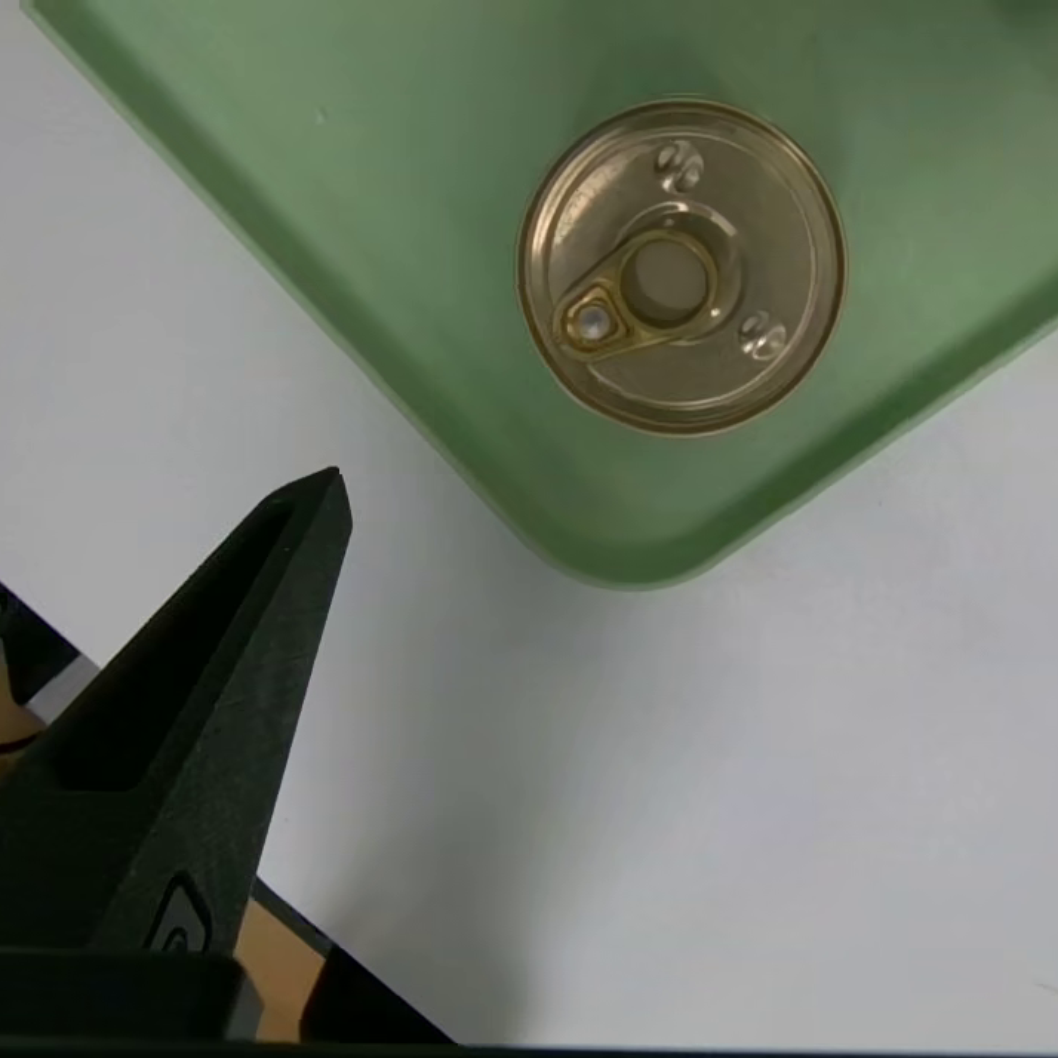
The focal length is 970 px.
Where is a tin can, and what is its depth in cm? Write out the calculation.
Position in the image: (679, 239)
Endpoints: (600, 124), (764, 410)
Size in the image = sqrt((764 - 600)^2 + (410 - 124)^2) = 330 px
True size: about 6.4 cm
Distance from the camera = focal length * true size / size in the image = 970 * 6.4 / 330 = 18.8 cm
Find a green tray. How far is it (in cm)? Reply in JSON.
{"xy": [1029, 131], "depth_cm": 20.7}
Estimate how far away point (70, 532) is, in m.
0.27
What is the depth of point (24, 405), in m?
0.26
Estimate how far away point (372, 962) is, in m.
0.33
